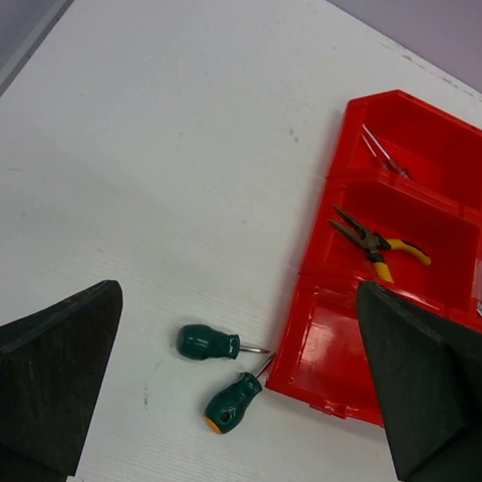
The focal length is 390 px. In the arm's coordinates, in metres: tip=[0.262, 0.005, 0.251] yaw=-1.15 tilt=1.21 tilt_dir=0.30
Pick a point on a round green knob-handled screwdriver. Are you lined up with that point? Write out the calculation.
Round green knob-handled screwdriver: pixel (200, 341)
Going straight down, the gripper lands at: (171, 338)
Offset right in the picture ≈ 0.024 m
Offset up in the picture ≈ -0.005 m
Picture right, in the arm's axes = (cos(yaw), sin(yaw)) = (cos(-1.15), sin(-1.15)) = (0.408, -0.913)
Picture up, in the arm's axes = (-sin(yaw), cos(yaw)) = (0.913, 0.408)
Move = offset right × picture right + offset up × picture up = 0.024 × (0.408, -0.913) + (-0.005) × (0.913, 0.408) = (0.005, -0.024) m
Target = tip + move = (0.262, 0.005) + (0.005, -0.024) = (0.267, -0.019) m
Length of the move = √(0.005² + (-0.024)²) = 0.025 m
Lined up (within 0.02 m)? 0.025 ≥ 0.02, so no
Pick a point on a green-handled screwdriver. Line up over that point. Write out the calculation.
Green-handled screwdriver: pixel (226, 409)
Going straight down, the gripper lands at: (171, 338)
Offset right in the picture ≈ 0.049 m
Offset up in the picture ≈ -0.065 m
Picture right, in the arm's axes = (cos(yaw), sin(yaw)) = (cos(-1.15), sin(-1.15)) = (0.408, -0.913)
Picture up, in the arm's axes = (-sin(yaw), cos(yaw)) = (0.913, 0.408)
Move = offset right × picture right + offset up × picture up = 0.049 × (0.408, -0.913) + (-0.065) × (0.913, 0.408) = (-0.039, -0.071) m
Target = tip + move = (0.262, 0.005) + (-0.039, -0.071) = (0.223, -0.066) m
Length of the move = √((-0.039)² + (-0.071)²) = 0.081 m
Lined up to begin with (within 0.02 m)? 0.081 ≥ 0.02, so no
